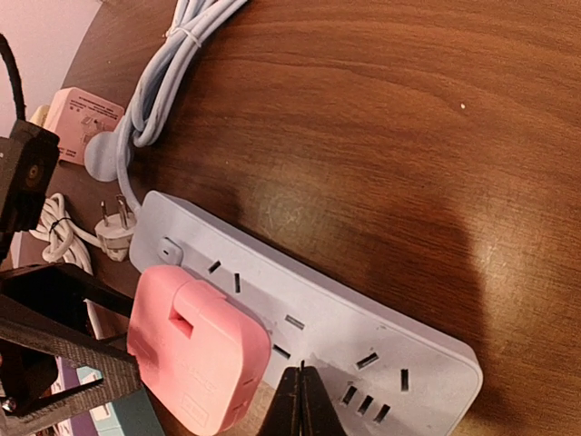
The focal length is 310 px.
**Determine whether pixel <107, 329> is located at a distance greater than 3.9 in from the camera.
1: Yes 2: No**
1

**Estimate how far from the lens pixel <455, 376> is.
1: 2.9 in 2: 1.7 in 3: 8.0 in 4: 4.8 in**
1

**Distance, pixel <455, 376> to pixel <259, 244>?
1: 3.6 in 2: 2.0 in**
1

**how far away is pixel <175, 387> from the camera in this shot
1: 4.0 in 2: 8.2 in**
1

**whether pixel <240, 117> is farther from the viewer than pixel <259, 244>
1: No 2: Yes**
2

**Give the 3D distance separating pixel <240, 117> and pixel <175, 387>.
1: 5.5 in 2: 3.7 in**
1

